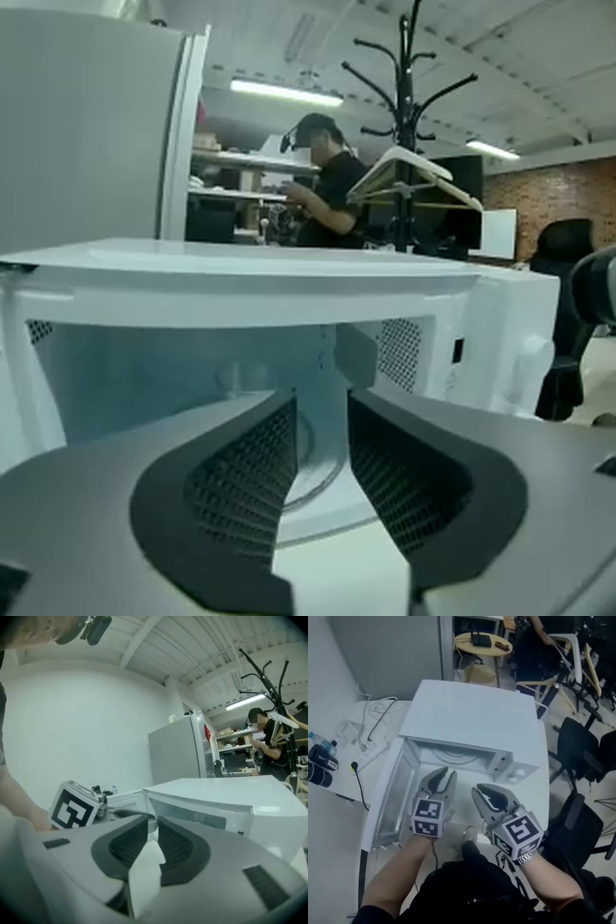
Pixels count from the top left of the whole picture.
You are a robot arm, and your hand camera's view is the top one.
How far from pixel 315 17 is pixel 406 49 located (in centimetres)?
206.0

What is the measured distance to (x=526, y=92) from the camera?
87.66 inches

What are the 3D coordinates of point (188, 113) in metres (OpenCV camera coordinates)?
(-0.261, -0.397, 0.501)

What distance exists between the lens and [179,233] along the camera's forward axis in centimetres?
56.5

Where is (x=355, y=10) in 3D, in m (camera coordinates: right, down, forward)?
(0.352, -2.269, 1.487)

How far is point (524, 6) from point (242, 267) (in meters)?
2.932

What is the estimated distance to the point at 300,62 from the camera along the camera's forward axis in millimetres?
2416

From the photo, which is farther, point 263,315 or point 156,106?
point 156,106

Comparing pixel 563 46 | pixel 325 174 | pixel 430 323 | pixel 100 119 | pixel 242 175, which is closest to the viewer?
pixel 430 323

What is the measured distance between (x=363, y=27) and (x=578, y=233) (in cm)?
220.2

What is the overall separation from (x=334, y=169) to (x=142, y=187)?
2.744ft

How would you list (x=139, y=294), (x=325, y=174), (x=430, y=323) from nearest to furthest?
(x=139, y=294)
(x=430, y=323)
(x=325, y=174)

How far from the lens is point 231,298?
173mm

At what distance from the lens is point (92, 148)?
1.465 ft

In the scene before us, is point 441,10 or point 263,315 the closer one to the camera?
point 263,315

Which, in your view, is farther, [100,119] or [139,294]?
[100,119]

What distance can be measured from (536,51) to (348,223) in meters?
2.870

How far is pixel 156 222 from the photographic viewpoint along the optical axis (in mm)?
548

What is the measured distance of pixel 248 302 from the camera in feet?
0.579

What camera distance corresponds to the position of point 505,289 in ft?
0.665

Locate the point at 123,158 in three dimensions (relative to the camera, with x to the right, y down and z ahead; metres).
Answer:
(-0.379, -0.284, 0.480)

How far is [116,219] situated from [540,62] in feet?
12.098

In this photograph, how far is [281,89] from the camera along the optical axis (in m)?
2.334
